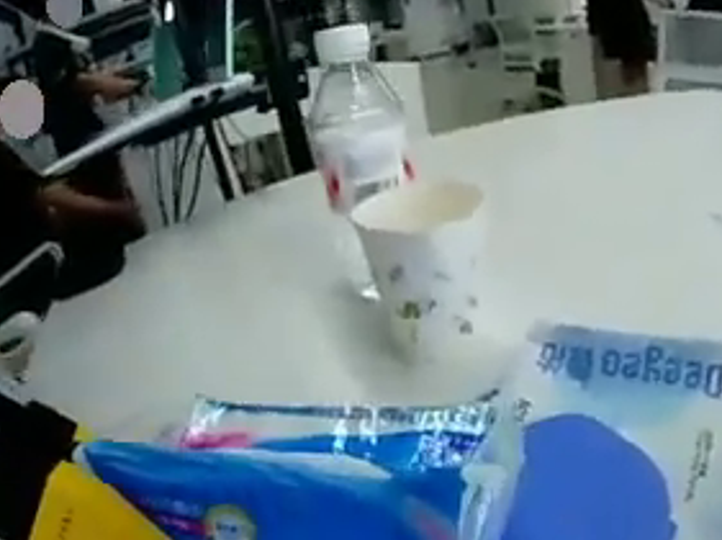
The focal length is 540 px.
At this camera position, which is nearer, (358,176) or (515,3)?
(358,176)

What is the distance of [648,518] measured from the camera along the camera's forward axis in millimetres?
154

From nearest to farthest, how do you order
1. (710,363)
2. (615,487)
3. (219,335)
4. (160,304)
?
(615,487), (710,363), (219,335), (160,304)

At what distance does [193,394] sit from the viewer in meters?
0.32

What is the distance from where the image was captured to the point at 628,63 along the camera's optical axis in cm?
307.7

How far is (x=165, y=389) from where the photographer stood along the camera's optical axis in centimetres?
32.9

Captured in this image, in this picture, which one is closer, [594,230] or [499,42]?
[594,230]

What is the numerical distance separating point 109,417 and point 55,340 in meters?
0.19

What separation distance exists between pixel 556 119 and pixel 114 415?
694 millimetres

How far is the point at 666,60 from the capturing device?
7.653ft

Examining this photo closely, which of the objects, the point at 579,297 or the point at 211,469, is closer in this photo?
the point at 211,469

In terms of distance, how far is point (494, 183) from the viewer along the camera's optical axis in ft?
1.75

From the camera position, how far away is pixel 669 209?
0.40 meters

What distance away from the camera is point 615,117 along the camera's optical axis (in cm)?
73.5

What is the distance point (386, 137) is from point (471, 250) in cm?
10.1

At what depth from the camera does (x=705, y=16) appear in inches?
81.17

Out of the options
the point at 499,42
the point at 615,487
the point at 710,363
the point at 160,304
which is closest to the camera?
the point at 615,487

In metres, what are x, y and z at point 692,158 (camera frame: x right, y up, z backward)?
(0.356, 0.140, -0.517)

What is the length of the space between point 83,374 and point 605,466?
369mm

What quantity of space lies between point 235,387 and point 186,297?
169mm

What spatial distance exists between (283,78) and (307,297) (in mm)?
466

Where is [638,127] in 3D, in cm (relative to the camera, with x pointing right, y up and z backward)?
(36.6, 21.1, -66.1)

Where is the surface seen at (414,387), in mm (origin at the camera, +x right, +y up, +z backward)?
(27, -59, -272)
